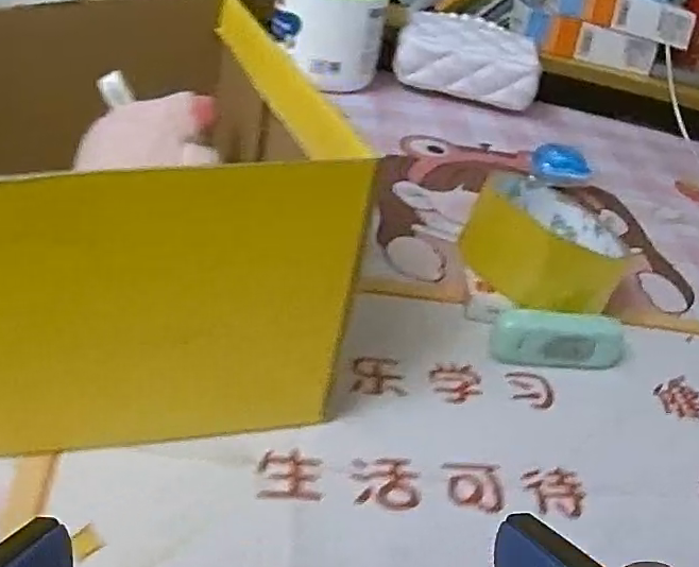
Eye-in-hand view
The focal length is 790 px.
Out of pixel column 695, row 357 and pixel column 652, row 209, the one further from the camera is pixel column 652, row 209.
Out of pixel column 542, row 548 and pixel column 546, row 18, the one further from the camera is pixel column 546, row 18.
Out of pixel column 112, row 203 and pixel column 307, row 102, the one further from the camera is pixel column 307, row 102.
The segment joining pixel column 652, row 209 and pixel column 695, row 357 has a length of 18.8 cm.
Going straight from pixel column 394, row 28 to pixel column 546, row 18 covers 15.9 cm.
Pixel column 394, row 28 sits 69.6 cm from the camera.
Going straight from pixel column 542, row 548 to pixel column 112, row 203 covers 16.3 cm.
